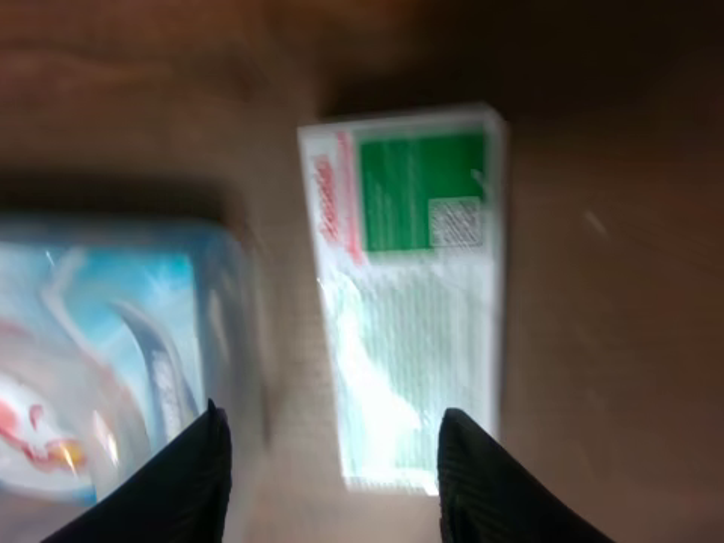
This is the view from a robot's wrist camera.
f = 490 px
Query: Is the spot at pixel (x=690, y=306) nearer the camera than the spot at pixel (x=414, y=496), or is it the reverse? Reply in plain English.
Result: The spot at pixel (x=690, y=306) is closest.
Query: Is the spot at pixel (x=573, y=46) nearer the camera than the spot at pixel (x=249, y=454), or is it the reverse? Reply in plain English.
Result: The spot at pixel (x=573, y=46) is closest.
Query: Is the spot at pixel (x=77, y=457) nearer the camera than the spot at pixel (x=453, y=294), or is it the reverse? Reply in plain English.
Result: The spot at pixel (x=453, y=294) is closest.
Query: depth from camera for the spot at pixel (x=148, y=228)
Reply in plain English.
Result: I'd say 16.3 centimetres.
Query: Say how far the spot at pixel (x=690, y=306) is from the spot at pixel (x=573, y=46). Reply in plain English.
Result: I get 8.8 centimetres.
